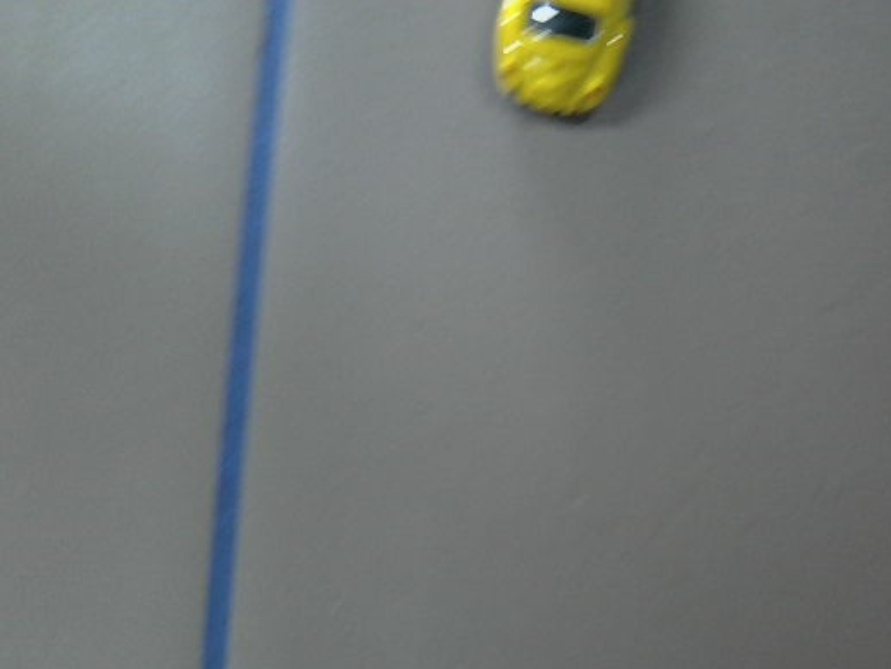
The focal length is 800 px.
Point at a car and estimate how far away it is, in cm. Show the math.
Pixel: (560, 49)
Endpoints: (495, 56), (624, 56)
Apparent size = 624 − 495 = 129 px
Real size ≈ 4.9 cm
Depth = focal length × real size / apparent size = 800 × 4.9 / 129 = 30.4 cm
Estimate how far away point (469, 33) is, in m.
0.306
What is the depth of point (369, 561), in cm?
31.4
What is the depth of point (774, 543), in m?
0.313
